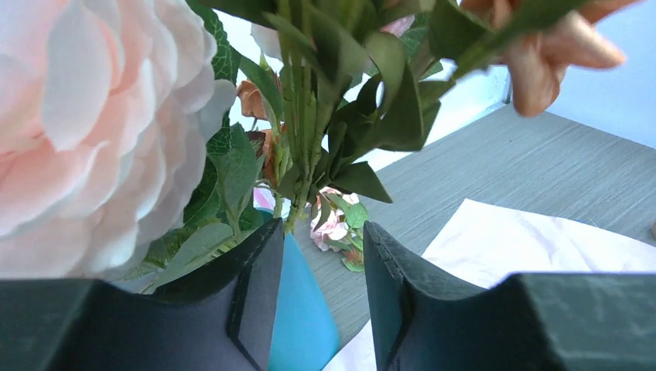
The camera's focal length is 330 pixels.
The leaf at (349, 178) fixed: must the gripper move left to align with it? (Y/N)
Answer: N
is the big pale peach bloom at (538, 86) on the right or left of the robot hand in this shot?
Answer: right
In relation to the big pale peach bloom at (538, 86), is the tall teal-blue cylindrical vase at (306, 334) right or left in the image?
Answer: left
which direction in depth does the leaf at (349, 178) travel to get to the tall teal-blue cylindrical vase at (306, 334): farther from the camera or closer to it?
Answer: farther
